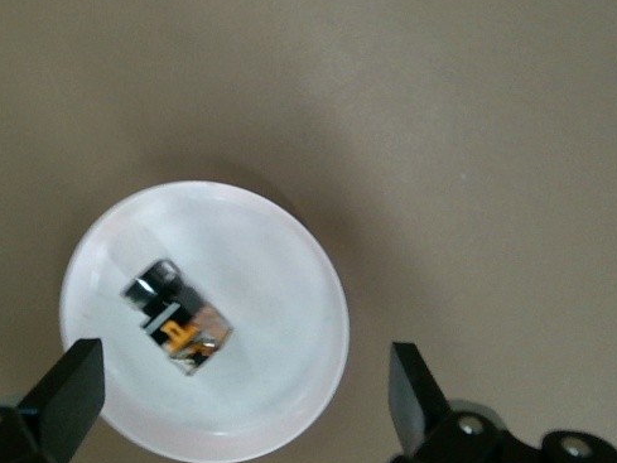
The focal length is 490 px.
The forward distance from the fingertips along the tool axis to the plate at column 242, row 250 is 15 cm.
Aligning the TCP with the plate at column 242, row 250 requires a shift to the left.
